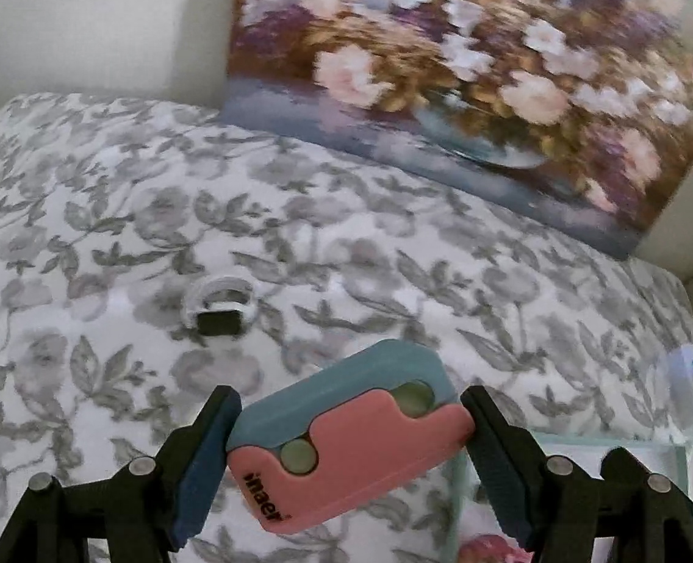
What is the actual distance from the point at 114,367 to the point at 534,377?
354mm

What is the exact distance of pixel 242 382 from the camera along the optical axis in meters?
0.258

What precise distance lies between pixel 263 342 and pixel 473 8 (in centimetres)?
37.2

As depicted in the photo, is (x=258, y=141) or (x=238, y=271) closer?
(x=238, y=271)

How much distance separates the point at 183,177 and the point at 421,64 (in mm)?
279

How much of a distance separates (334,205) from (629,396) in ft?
1.260

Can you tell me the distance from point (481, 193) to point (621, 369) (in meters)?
0.269

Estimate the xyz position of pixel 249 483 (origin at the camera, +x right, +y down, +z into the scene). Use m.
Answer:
(-0.026, 0.053, 0.087)

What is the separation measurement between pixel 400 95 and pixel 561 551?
412mm

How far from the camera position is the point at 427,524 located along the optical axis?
0.723 feet

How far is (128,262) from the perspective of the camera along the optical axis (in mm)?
295

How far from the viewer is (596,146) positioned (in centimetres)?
34.4

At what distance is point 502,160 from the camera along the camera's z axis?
0.393 meters

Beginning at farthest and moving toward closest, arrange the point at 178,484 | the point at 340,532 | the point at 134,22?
the point at 134,22, the point at 340,532, the point at 178,484

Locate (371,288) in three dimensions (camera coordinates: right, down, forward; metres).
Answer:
(0.022, 0.006, 0.323)

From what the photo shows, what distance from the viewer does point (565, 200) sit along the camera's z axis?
40.2 cm

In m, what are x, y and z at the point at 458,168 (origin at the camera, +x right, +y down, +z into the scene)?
(0.131, -0.133, 0.414)

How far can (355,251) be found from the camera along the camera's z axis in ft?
1.134

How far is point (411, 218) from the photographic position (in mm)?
383

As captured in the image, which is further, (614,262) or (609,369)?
(614,262)

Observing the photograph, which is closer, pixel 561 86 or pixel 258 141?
pixel 561 86

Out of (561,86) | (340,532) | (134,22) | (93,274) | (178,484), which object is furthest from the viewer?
(134,22)

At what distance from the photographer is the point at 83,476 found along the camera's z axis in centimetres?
18.9
